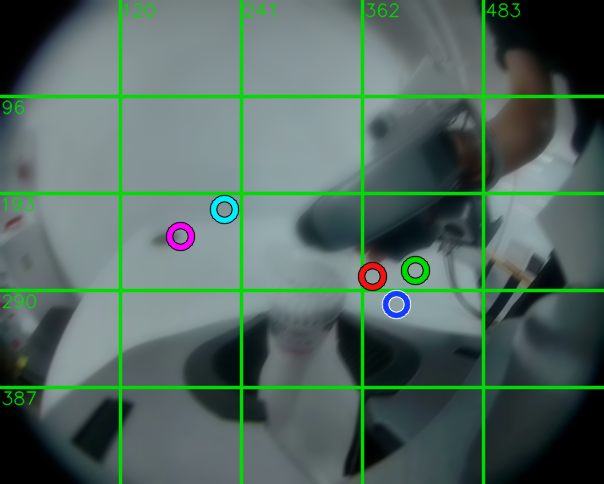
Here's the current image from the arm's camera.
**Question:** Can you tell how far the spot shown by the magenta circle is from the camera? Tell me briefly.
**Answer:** 27 cm.

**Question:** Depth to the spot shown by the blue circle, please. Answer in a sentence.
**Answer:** The depth is 19 cm.

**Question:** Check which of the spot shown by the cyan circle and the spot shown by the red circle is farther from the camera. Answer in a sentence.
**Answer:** The spot shown by the cyan circle is farther.

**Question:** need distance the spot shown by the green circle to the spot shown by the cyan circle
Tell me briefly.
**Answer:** Around 71 cm.

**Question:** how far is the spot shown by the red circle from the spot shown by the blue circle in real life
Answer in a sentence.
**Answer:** I get 7 cm.

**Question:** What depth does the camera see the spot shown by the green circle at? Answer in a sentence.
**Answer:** I'd estimate 29 cm.

